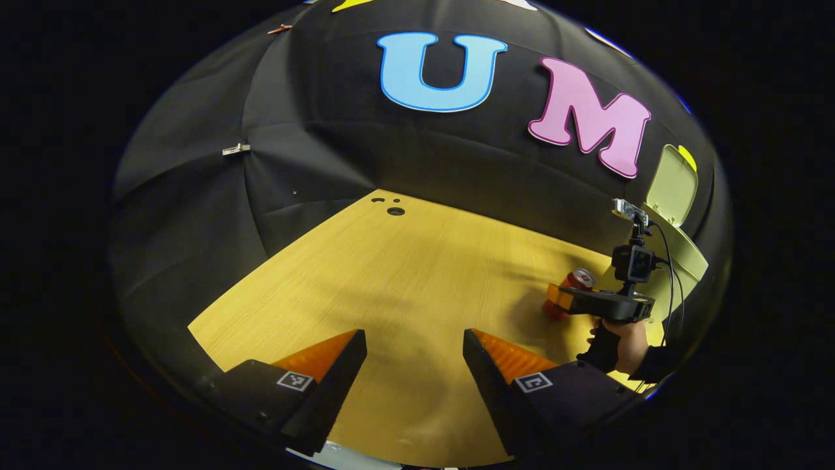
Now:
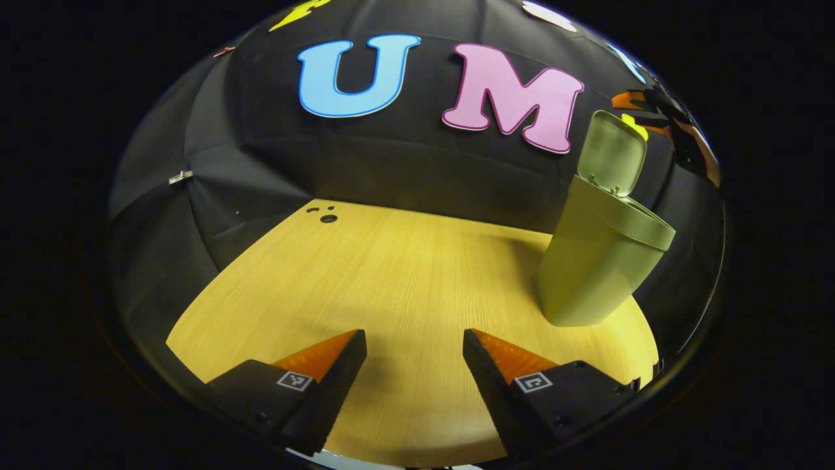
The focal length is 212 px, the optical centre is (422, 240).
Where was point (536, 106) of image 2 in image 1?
[612, 129]
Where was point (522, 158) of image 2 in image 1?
[594, 178]
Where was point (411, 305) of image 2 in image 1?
[482, 310]
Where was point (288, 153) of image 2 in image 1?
[360, 139]
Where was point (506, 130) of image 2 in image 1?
[585, 149]
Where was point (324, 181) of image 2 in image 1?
[393, 172]
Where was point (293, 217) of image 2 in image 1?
[357, 204]
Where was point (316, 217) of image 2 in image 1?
[381, 207]
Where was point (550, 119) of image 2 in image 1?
[623, 143]
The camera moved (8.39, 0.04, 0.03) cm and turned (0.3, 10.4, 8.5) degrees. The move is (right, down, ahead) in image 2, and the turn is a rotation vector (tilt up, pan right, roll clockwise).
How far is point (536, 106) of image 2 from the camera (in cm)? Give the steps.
Match in image 1: (612, 129)
Lens distortion: too large to triangulate
Depth by eye ~ 37.2 cm
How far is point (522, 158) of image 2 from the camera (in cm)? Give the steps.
Match in image 1: (594, 178)
Lens distortion: too large to triangulate
Depth by eye ~ 48.7 cm
